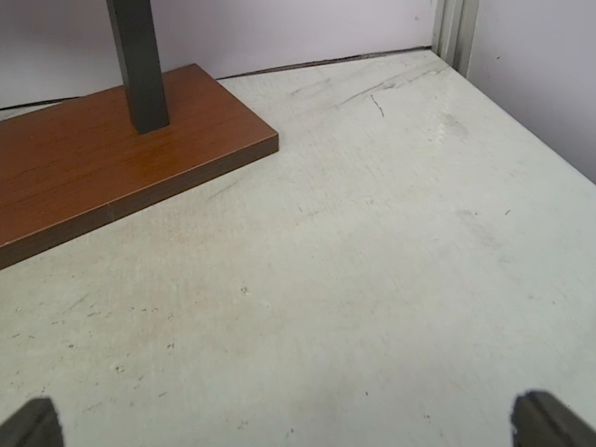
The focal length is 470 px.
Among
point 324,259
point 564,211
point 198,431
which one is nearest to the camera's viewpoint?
point 198,431

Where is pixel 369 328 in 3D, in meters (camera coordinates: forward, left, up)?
(0.260, -0.037, -0.050)

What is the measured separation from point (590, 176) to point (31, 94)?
505mm

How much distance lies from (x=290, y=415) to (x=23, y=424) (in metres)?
0.154

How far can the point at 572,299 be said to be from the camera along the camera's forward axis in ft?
0.908

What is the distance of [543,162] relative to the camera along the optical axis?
1.223 feet

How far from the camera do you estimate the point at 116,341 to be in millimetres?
252

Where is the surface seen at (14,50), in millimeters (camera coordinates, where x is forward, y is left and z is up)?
(403, 258, 147)

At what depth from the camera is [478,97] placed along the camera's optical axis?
1.484 ft

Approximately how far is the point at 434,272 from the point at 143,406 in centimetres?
17.2

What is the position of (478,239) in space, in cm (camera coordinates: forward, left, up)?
(30.9, -11.5, -0.7)

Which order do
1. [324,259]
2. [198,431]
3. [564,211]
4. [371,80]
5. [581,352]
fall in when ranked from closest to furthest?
1. [198,431]
2. [581,352]
3. [324,259]
4. [564,211]
5. [371,80]

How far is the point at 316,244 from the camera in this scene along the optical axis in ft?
0.998

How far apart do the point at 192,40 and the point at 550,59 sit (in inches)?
13.20

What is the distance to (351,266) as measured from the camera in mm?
292

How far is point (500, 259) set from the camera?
29.7 cm

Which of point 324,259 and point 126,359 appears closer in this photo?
point 126,359

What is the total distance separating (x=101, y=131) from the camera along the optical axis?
0.372 m

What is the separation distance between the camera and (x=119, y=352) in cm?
24.8

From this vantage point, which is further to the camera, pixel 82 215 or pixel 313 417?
pixel 82 215

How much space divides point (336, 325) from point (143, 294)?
11.0 cm

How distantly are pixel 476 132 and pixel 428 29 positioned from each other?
174 millimetres

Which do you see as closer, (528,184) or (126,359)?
(126,359)
